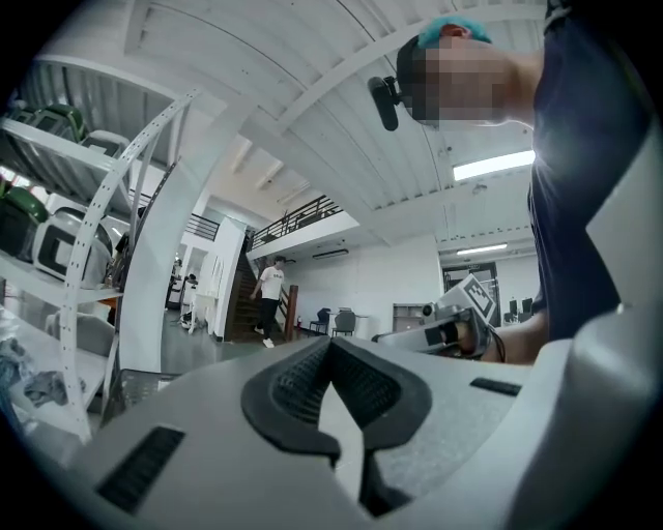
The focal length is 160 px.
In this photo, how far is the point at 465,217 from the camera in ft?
7.808

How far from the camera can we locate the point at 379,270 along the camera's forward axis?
3553 mm

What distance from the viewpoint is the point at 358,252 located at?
4032 millimetres

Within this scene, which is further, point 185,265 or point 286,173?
point 286,173

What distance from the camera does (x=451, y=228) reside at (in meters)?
2.788

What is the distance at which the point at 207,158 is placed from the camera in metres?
0.741

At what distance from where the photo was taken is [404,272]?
319.7 cm

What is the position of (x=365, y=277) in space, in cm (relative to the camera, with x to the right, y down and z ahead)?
(82.3, 37.2, 372.2)

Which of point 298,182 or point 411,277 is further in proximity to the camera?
point 298,182

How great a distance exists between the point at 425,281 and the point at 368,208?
6.132ft

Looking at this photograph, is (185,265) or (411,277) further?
(185,265)

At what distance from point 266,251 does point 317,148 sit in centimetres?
382.1

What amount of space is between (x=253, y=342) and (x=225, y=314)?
72.2 centimetres

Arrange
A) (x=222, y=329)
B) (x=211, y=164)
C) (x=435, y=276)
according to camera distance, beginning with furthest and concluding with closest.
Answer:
1. (x=435, y=276)
2. (x=222, y=329)
3. (x=211, y=164)

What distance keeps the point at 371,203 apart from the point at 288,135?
5.276 ft

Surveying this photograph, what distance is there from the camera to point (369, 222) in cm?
260.3

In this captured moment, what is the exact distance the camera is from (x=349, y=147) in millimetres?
1514

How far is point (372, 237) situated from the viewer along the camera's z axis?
11.710 feet

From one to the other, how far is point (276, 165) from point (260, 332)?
5.498m

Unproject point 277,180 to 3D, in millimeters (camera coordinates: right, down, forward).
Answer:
(-2169, -3304, 5689)

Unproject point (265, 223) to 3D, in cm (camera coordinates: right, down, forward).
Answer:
(-307.4, -186.6, 693.0)

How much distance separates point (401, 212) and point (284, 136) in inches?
78.60

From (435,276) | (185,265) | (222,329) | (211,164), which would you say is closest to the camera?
(211,164)
